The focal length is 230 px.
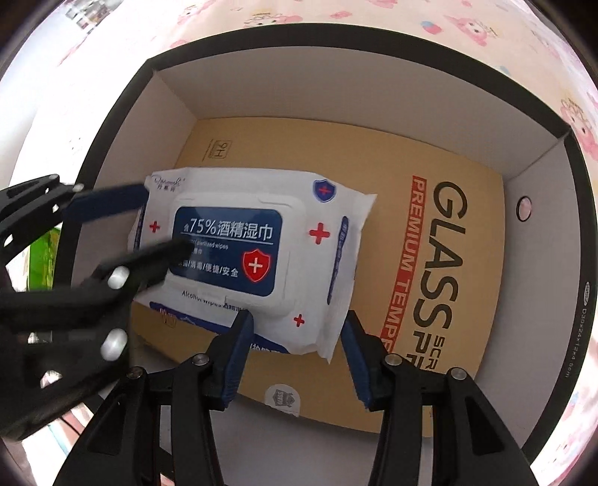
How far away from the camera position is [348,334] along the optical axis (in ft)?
0.337

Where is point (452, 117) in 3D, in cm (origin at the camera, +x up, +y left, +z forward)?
(9.5, -10.8, 11.0)

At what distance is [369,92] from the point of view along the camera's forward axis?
0.402 feet

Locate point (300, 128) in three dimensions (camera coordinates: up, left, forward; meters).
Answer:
(0.105, -0.004, 0.169)

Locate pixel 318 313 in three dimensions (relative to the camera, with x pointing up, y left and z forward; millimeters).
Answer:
(-30, -12, 115)

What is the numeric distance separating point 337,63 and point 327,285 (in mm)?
138

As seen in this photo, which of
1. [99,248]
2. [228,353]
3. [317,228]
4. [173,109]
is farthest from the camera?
[173,109]

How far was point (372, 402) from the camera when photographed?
2.58 inches

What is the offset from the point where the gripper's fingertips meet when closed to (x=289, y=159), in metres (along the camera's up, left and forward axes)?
(0.110, 0.006, 0.037)

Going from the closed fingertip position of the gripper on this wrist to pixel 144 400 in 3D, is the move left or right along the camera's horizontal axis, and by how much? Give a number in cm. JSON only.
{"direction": "left", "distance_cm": 5.3}

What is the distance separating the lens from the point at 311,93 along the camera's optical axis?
0.463 feet

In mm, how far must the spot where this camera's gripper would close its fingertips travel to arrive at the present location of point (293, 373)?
50

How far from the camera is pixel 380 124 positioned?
0.495ft

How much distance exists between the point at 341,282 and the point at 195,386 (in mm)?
83

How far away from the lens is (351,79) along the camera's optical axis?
11.7 cm

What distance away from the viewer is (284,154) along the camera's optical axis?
0.168 metres

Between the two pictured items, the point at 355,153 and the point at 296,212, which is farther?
the point at 355,153

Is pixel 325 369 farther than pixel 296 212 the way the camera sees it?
Yes

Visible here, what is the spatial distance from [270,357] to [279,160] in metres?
0.147

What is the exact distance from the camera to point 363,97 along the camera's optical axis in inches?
5.08

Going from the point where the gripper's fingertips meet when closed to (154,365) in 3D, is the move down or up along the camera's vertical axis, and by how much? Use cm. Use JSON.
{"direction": "down", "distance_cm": 5.1}

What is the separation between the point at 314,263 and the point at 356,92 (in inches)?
4.82

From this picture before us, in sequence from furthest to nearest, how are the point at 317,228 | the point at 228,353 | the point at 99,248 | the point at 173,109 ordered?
the point at 173,109 → the point at 99,248 → the point at 317,228 → the point at 228,353

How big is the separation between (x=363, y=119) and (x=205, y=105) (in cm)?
14.6

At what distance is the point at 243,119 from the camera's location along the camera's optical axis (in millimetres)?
182

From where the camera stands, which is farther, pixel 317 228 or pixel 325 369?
pixel 325 369
